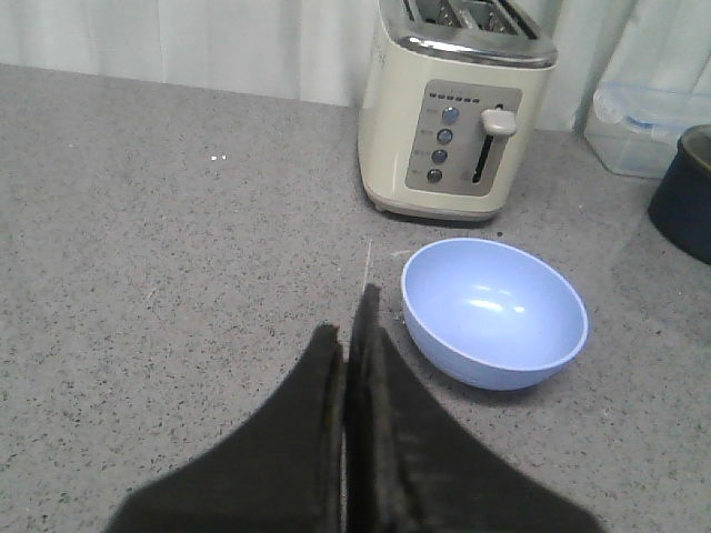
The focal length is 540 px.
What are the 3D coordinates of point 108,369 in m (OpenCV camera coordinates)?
(-0.167, 0.086, 0.369)

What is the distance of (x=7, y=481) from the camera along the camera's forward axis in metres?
0.304

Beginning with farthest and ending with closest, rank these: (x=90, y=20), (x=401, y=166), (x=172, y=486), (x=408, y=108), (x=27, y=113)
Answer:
(x=90, y=20) → (x=27, y=113) → (x=401, y=166) → (x=408, y=108) → (x=172, y=486)

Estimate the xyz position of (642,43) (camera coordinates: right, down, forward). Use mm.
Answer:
(366, -254, 703)

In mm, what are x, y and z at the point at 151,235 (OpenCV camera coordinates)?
(-180, -5, 482)

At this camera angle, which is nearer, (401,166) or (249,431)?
(249,431)

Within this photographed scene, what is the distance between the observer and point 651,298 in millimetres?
498

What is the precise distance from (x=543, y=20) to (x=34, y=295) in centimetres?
63.5

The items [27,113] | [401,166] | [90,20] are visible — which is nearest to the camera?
[401,166]

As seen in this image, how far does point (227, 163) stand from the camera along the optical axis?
0.590 meters

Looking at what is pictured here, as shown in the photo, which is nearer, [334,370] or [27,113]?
[334,370]

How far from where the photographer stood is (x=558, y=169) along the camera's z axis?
677 millimetres

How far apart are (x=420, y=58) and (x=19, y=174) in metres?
0.395

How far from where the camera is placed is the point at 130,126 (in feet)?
2.065

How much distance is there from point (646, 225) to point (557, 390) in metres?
0.286

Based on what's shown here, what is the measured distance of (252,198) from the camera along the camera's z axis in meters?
0.546

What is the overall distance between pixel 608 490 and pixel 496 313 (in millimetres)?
145

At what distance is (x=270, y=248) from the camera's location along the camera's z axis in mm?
488

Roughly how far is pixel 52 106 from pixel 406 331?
0.503 m

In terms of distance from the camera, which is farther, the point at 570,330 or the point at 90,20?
the point at 90,20

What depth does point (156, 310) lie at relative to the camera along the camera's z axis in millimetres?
414

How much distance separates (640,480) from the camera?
35.2 centimetres

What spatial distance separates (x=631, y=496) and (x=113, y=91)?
68.8 cm
